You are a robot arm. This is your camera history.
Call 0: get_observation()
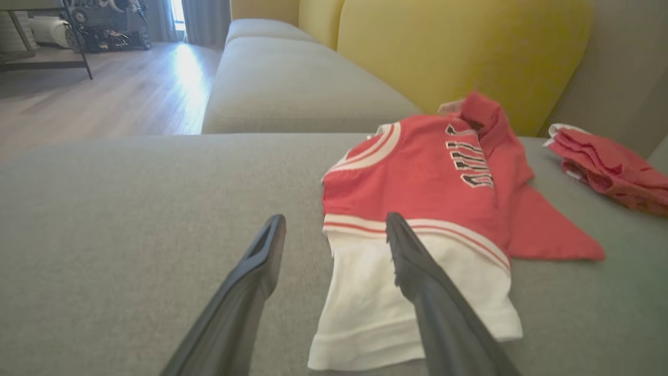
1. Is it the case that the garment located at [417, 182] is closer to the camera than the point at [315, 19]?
yes
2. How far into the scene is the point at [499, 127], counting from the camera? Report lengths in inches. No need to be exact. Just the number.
12
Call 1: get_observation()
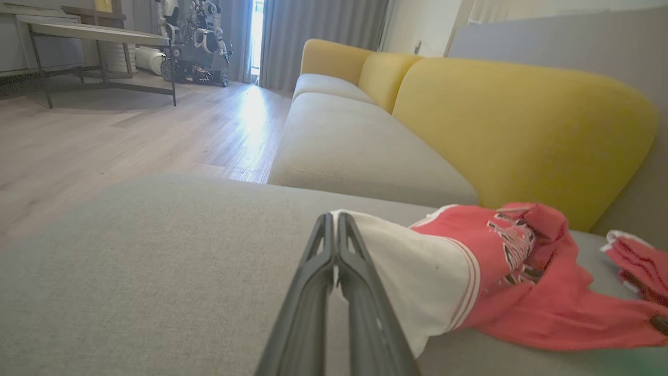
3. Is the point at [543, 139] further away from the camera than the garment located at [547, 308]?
yes
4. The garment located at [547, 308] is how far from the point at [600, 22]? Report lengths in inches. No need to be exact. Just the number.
41
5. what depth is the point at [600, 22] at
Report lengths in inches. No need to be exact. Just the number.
29
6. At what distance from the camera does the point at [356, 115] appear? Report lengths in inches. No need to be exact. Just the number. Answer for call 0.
23
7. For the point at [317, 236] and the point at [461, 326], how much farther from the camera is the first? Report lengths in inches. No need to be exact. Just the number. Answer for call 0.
6
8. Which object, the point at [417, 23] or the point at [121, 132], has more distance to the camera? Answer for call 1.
point at [417, 23]
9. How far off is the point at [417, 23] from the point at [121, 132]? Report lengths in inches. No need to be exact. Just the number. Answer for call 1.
92
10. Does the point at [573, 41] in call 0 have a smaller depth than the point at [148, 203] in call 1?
no
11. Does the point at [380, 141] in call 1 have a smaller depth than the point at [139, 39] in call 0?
yes
